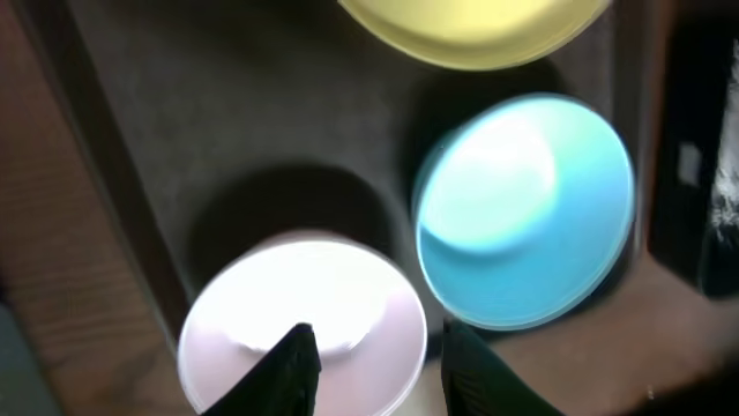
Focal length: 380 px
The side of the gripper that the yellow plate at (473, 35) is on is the right.
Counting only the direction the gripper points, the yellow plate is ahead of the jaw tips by 0.145 metres.
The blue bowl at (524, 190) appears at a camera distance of 0.231 metres.
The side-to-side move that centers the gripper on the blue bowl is 0.095 metres right.
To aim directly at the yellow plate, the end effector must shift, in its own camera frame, up.
